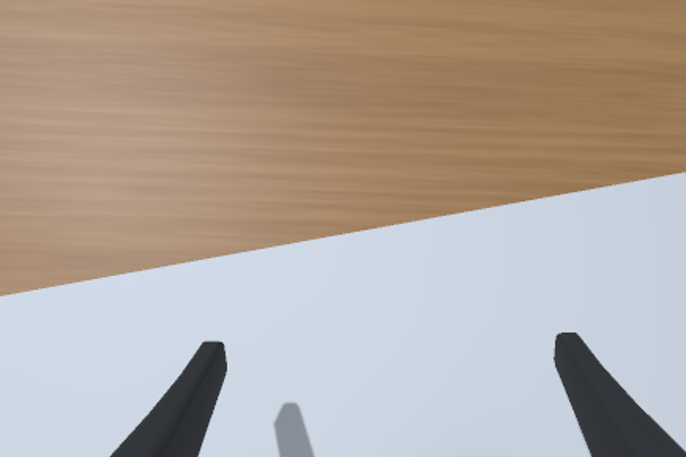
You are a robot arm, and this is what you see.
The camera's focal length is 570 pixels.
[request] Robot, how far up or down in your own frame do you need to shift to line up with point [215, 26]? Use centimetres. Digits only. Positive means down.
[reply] -6.3
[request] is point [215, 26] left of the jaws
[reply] Yes.
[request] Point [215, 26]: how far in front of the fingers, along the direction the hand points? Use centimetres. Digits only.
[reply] 8.7
